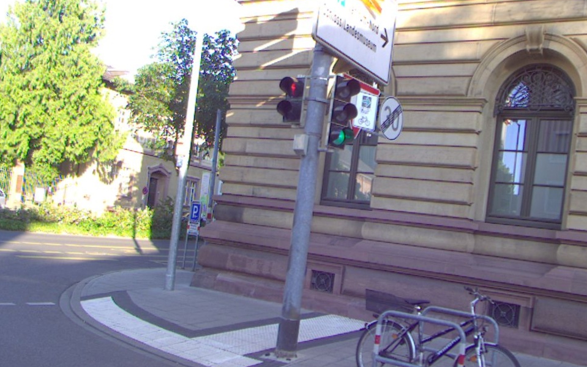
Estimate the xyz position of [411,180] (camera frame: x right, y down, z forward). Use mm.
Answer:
(1934, -43, 9804)

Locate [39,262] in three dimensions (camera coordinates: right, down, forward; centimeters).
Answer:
(-588, 178, 1421)

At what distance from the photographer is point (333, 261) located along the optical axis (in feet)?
33.7

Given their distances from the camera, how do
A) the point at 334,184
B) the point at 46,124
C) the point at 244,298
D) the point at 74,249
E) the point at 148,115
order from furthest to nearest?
the point at 46,124 → the point at 148,115 → the point at 74,249 → the point at 334,184 → the point at 244,298

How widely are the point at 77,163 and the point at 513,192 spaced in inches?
1502

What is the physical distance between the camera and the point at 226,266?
1143 cm

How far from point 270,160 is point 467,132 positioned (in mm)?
3762

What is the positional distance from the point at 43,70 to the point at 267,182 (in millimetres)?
34375

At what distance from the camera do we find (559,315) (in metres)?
8.10

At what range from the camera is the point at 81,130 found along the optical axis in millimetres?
41789

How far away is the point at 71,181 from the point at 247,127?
38.5 metres

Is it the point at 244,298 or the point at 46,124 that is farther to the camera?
the point at 46,124

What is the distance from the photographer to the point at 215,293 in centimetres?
1128

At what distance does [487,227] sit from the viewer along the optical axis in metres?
9.27

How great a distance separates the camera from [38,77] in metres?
39.8

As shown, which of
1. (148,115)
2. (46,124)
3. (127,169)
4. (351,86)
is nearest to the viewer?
(351,86)

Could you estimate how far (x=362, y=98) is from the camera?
721cm

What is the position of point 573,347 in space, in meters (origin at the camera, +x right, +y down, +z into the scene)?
(3.81, 2.15, 7.94)

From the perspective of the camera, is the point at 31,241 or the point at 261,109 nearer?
the point at 261,109

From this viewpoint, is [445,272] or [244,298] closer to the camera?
[445,272]

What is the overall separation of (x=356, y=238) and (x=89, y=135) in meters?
34.6

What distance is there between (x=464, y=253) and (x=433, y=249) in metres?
0.50

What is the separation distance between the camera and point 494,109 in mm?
9523
